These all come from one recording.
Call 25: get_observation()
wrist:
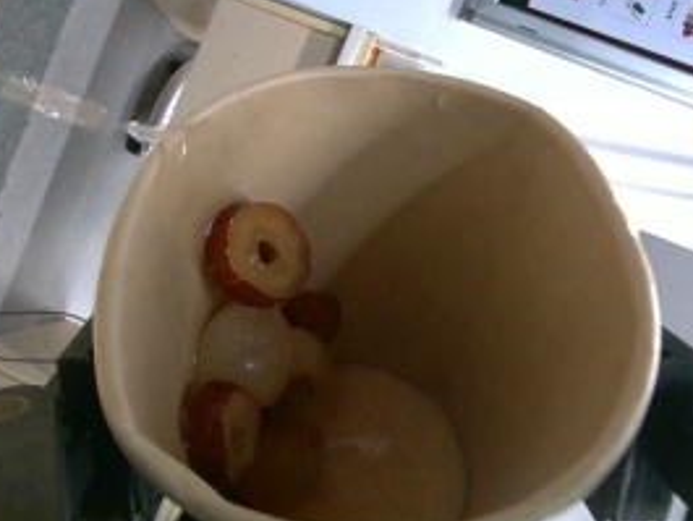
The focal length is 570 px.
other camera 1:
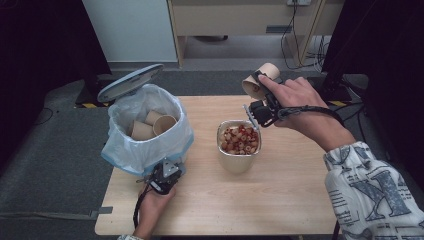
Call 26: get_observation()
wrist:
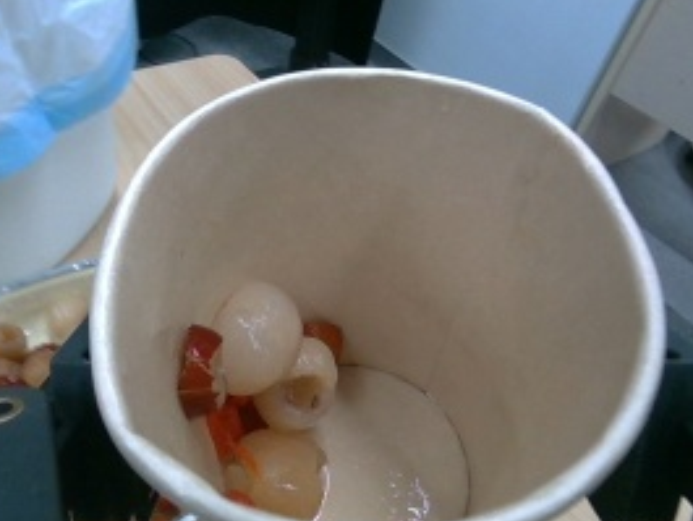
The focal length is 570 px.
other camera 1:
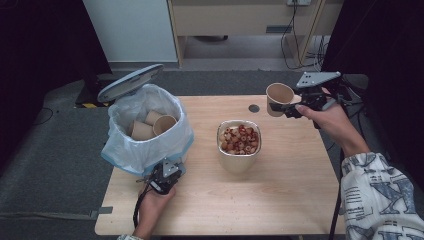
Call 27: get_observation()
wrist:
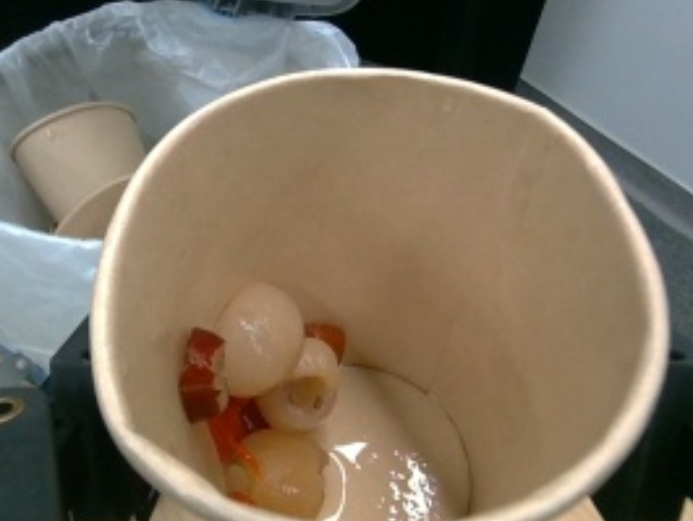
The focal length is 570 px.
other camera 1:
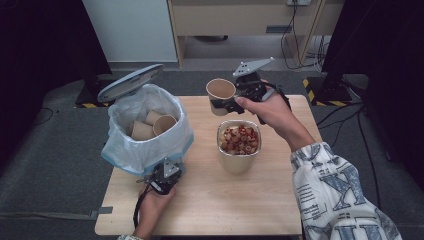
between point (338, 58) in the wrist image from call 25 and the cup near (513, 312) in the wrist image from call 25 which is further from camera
The farther one is point (338, 58) in the wrist image from call 25.
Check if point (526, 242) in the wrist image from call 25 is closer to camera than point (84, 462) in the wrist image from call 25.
Nope
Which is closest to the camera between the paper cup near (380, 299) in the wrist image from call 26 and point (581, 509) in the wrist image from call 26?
The paper cup near (380, 299) in the wrist image from call 26 is nearer the lens.
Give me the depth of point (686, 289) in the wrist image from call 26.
It's roughly 147.3 centimetres from the lens.
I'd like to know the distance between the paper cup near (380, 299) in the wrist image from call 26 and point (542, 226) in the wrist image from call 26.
Around 5.8 centimetres.
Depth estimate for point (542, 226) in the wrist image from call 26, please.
Looks like 9.4 centimetres.
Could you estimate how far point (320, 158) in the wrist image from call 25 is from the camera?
The depth is 10.8 centimetres.
